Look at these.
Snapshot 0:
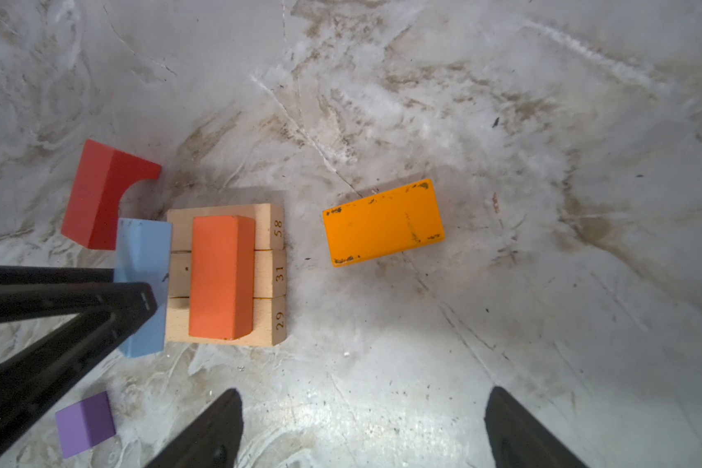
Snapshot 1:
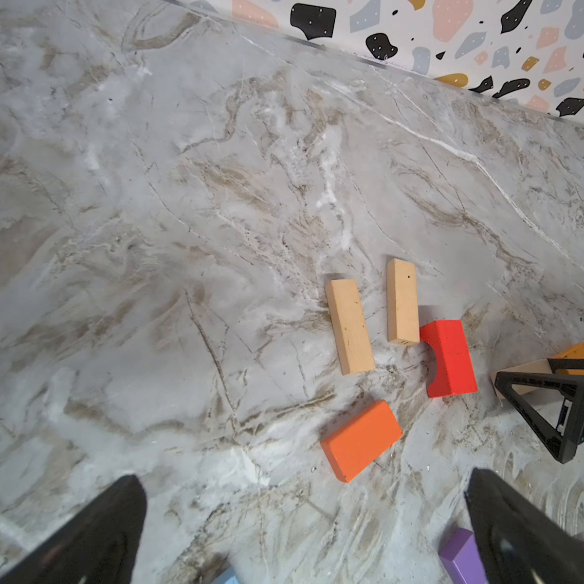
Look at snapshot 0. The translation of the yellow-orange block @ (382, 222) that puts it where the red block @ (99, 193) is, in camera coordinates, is 171 mm to the left, 19 mm up and 32 mm forward.
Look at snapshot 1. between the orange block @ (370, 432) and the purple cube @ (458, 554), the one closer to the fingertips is the orange block.
